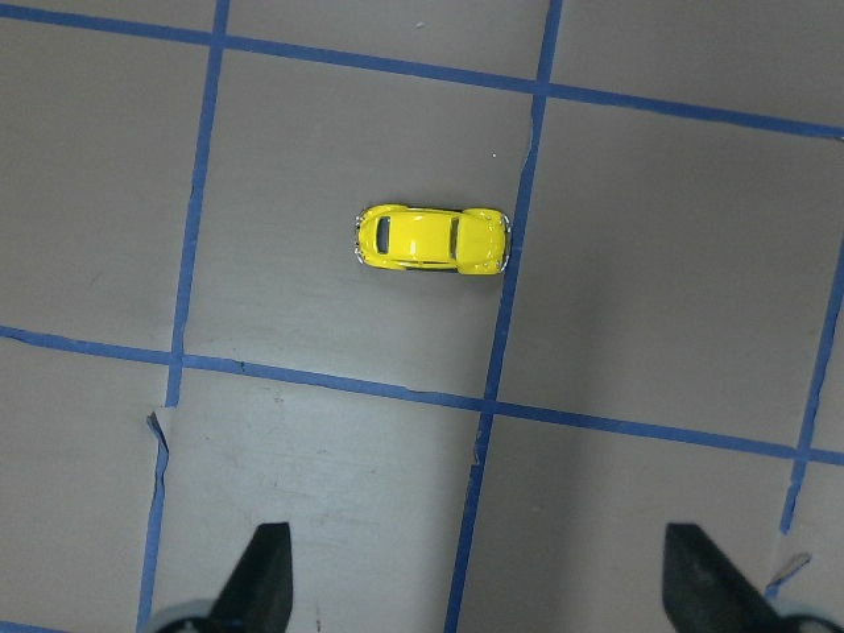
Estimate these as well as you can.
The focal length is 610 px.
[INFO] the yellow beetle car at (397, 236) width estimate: 43 mm.
